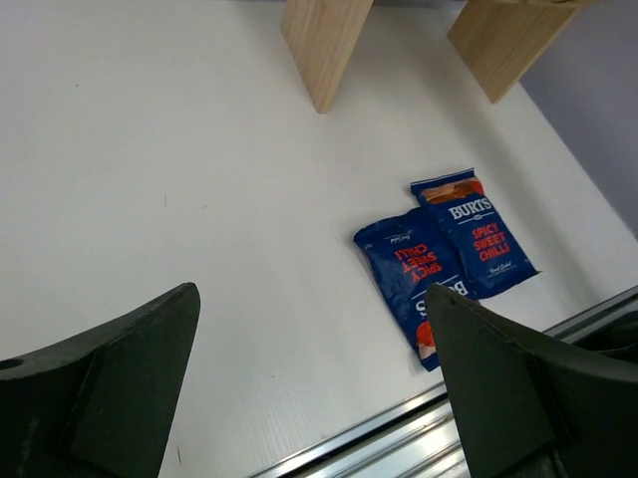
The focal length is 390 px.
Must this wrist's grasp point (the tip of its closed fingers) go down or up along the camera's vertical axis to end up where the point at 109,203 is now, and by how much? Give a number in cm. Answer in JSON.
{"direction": "up", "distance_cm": 6.4}

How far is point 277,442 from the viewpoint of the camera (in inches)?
15.24

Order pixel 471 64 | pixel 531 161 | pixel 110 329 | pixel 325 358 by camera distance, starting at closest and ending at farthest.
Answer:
pixel 110 329 → pixel 325 358 → pixel 531 161 → pixel 471 64

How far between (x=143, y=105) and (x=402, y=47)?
1.672ft

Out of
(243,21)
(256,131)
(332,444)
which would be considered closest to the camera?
(332,444)

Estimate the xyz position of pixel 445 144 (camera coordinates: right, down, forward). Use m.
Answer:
(0.214, -0.168, 0.667)

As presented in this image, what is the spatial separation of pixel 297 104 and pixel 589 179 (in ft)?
1.915

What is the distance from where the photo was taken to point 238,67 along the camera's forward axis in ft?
1.986

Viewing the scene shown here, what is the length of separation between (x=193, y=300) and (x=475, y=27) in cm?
84.6

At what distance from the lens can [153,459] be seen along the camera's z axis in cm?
10.6

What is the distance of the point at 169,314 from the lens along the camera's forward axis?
0.118 meters

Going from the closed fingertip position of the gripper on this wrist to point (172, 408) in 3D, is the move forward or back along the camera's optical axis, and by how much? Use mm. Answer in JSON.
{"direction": "back", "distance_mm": 30}

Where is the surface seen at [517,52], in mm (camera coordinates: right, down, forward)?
(359, -346, 698)

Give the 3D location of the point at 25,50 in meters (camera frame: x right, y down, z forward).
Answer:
(-0.389, -0.254, 0.507)

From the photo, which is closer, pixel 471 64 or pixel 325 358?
pixel 325 358

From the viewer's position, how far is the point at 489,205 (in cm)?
59.3

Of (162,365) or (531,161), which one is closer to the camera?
(162,365)

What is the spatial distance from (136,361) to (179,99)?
1.730ft

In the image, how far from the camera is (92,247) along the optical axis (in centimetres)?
41.9

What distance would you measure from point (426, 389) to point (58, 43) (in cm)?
66.3

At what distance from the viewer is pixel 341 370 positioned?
0.439m

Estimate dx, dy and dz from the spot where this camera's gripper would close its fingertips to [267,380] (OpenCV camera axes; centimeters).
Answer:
(-5.4, 12.7, 26.1)

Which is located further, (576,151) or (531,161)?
(576,151)

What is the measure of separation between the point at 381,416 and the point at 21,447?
41.7 centimetres

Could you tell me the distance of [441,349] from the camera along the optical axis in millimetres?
134

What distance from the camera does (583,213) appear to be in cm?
69.6

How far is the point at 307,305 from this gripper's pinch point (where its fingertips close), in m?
0.318
